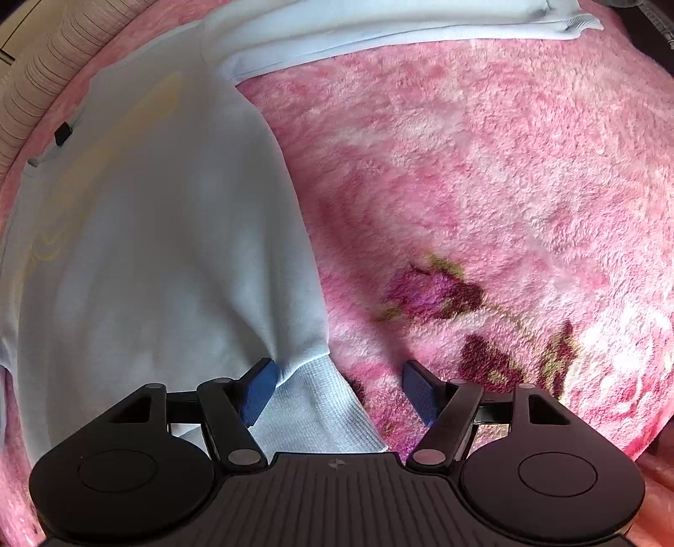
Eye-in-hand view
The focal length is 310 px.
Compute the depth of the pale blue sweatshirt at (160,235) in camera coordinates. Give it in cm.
Depth: 18.6 cm.
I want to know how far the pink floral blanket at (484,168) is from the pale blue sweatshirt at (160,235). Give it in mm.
Straight line: 211 mm.
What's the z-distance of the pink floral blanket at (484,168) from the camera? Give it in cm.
It's roughly 15.9 cm from the lens.
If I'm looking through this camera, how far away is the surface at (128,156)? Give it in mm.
212 mm from the camera.
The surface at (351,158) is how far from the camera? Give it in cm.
Depth: 17.6 cm.
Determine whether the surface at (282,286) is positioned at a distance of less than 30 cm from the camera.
Yes.
